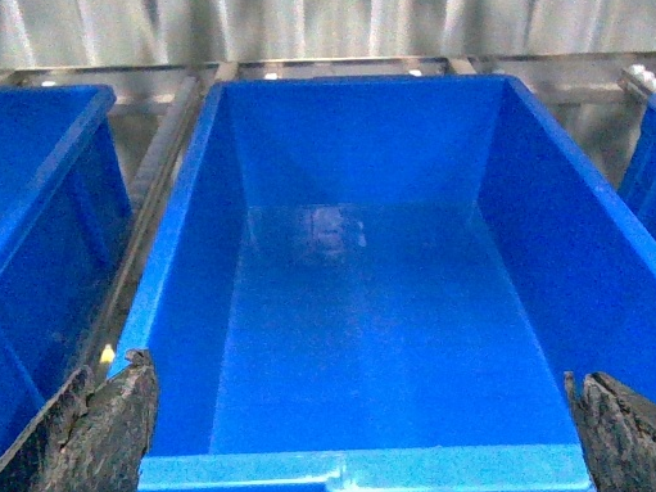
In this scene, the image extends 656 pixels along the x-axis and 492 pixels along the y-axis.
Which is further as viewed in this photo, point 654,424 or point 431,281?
point 431,281

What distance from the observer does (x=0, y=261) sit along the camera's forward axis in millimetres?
363

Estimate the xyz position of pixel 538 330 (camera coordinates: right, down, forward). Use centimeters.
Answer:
(21.3, 8.6, 51.4)

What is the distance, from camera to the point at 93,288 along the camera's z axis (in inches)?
21.59

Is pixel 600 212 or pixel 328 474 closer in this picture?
pixel 328 474

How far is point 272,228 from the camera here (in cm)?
68.3

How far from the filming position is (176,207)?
42.6 centimetres

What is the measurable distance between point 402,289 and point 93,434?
521 mm

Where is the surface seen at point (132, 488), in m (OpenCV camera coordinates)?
(-0.035, 0.043, 0.088)

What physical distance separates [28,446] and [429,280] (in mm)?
547

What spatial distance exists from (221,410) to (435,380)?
0.661ft

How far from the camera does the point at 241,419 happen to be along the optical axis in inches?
17.75

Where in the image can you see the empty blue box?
(361, 475)

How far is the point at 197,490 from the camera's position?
220mm

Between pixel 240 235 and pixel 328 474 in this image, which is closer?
pixel 328 474

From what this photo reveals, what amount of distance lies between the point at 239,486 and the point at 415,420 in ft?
0.846

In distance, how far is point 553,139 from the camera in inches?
19.79

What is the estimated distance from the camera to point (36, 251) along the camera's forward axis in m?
0.433
